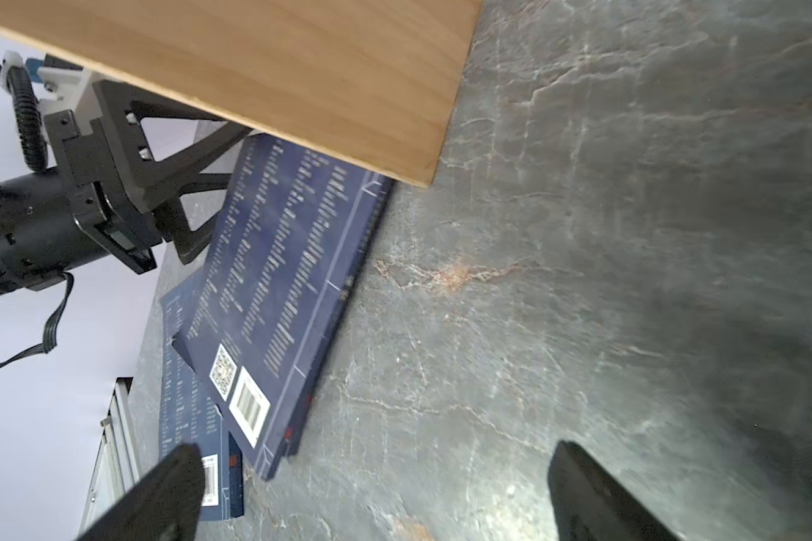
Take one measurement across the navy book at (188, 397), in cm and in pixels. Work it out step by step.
Actual size ~ 19.7 cm
Edge pixels: (167, 294), (215, 520)
Size in pixels = sqrt((215 - 167)**2 + (520 - 294)**2) = 231 px
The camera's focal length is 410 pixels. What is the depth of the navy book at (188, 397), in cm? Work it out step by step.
Depth = focal length * actual size / size in pixels = 410 * 19.7 / 231 = 35.0 cm
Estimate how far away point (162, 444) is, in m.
0.359
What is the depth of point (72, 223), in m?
0.223
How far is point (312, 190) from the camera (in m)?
0.233
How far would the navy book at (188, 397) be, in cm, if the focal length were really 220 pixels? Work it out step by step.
Depth = focal length * actual size / size in pixels = 220 * 19.7 / 231 = 18.8 cm
